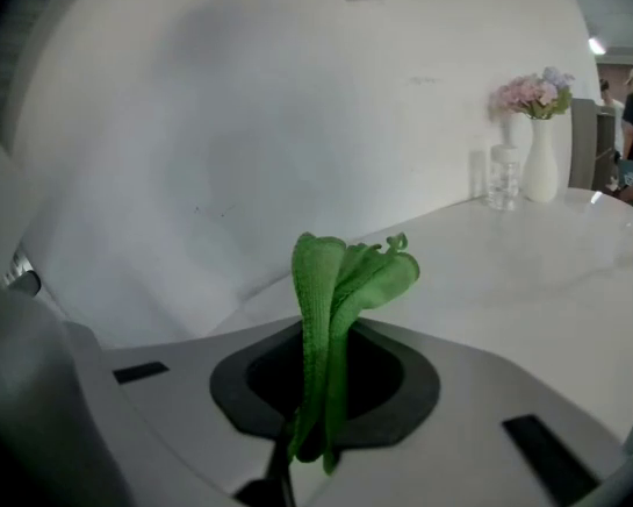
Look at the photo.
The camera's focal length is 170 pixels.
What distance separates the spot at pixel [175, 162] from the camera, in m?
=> 0.310
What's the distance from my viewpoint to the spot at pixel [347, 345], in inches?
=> 3.6
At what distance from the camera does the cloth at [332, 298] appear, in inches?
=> 3.8
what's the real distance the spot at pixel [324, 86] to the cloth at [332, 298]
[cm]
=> 37.1
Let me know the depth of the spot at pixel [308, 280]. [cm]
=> 9.4
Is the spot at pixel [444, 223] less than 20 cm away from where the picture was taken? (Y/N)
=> N.
